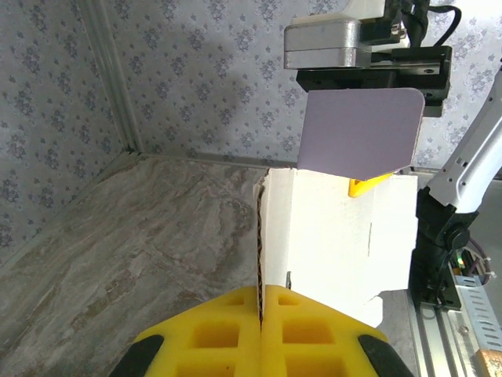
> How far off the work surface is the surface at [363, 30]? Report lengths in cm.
It's 42.2 centimetres up.
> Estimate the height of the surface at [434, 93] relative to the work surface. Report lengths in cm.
Its height is 37.4 centimetres.
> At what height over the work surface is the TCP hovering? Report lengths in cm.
The tips are 37.0 centimetres up.
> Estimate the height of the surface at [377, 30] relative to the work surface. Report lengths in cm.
It's 42.2 centimetres up.
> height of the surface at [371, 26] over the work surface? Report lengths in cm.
It's 42.4 centimetres up.
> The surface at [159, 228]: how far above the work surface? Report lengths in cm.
It's 0.0 centimetres up.
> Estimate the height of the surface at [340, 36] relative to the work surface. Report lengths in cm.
It's 42.0 centimetres up.
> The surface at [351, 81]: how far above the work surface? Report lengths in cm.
Its height is 38.2 centimetres.
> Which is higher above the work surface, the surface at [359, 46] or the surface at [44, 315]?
The surface at [359, 46] is higher.
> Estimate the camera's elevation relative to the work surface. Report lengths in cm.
The camera is at 45.5 centimetres.
